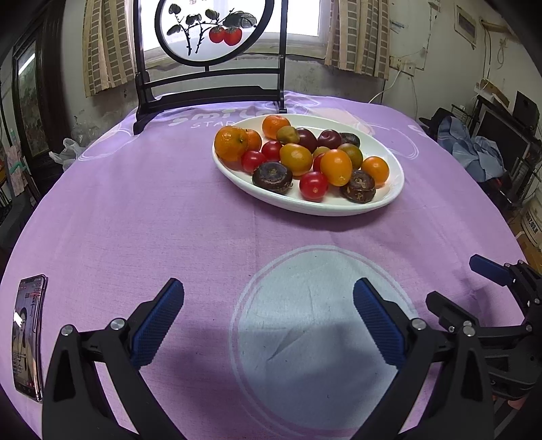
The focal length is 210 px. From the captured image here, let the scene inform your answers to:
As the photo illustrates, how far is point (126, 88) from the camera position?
80.2 cm

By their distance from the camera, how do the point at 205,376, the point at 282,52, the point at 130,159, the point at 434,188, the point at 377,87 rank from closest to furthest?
the point at 205,376 → the point at 434,188 → the point at 130,159 → the point at 282,52 → the point at 377,87

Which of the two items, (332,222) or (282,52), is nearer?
(332,222)

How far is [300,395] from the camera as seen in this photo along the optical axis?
101 millimetres

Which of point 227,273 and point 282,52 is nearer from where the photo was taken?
point 227,273

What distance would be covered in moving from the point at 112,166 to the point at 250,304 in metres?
0.32

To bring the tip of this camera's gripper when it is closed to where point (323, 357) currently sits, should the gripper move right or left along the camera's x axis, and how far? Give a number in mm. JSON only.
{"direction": "right", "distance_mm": 39}

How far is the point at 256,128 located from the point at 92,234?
0.946ft

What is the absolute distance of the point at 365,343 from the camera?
12.5 cm

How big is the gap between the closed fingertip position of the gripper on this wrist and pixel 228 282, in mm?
46

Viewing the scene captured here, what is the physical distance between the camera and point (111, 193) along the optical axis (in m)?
0.23

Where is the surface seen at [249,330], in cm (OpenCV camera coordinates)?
(-1.3, 7.7, 13.5)

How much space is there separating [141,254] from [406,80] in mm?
1438

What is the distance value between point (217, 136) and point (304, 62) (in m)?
0.97

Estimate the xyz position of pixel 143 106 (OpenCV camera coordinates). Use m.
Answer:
(-0.308, -0.288, 0.389)

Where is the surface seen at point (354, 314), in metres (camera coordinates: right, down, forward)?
(0.068, 0.072, 0.142)

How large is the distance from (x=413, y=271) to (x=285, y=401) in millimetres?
164

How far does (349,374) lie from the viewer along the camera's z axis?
0.11 meters

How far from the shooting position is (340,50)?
624 millimetres

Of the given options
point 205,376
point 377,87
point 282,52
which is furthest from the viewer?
point 377,87

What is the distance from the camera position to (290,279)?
0.17 meters

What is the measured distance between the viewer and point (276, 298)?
15.3 centimetres

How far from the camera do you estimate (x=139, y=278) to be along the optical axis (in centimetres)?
15.6

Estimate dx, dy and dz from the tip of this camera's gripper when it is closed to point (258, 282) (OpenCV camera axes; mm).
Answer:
(-7, 13, 32)

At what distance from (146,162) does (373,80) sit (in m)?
1.19

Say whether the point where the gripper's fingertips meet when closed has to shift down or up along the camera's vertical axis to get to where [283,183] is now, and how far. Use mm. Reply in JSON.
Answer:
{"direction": "up", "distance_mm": 74}
